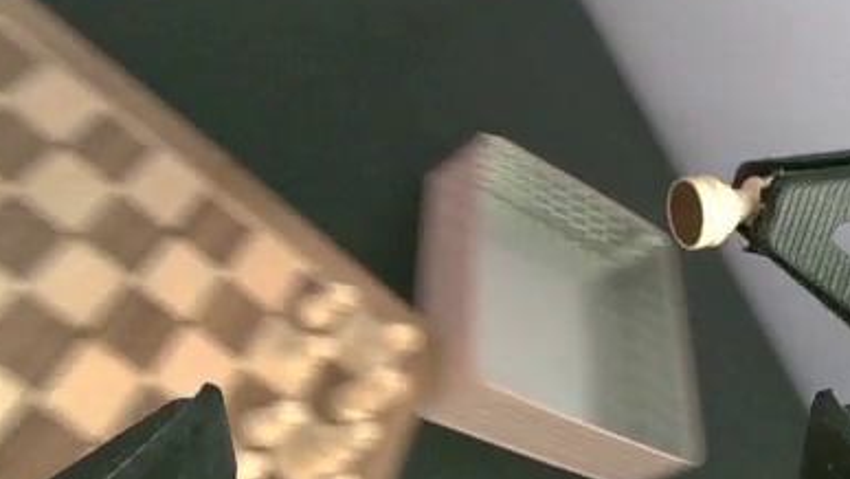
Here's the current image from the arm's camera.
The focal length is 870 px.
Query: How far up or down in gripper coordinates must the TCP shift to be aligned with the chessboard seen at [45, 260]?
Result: 11.2 cm down
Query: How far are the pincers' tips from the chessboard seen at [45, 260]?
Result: about 30.2 cm
